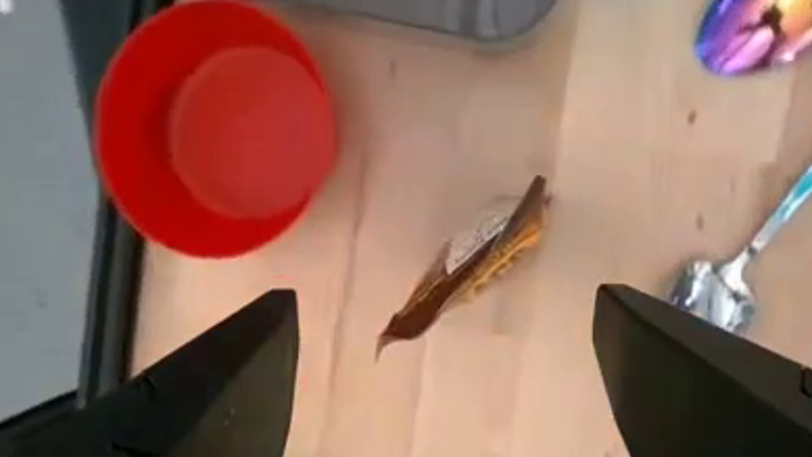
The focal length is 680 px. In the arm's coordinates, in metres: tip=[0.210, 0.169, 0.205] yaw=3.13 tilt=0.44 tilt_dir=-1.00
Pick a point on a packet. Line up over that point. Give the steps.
Packet: at (474, 251)
Where the gripper would land: (515, 237)
Gap right in the image ~ -0.018 m
Gap up in the image ~ -0.006 m
Image right, in the arm's axes = (cos(yaw), sin(yaw)) = (cos(3.13), sin(3.13)) = (-1.000, 0.012)
Image up, in the arm's axes = (-sin(yaw), cos(yaw)) = (-0.012, -1.000)
Move = gap right * image right + gap up * image up = -0.018 * (-1.000, 0.012) + (-0.006) * (-0.012, -1.000) = (0.018, 0.006) m
New position = tip + move = (0.210, 0.169) + (0.018, 0.006) = (0.228, 0.175) m
Distance to move = sqrt(0.018**2 + 0.006**2) = 0.019 m
Lined up to begin with (within 0.02 m)? 0.019 < 0.02, so yes
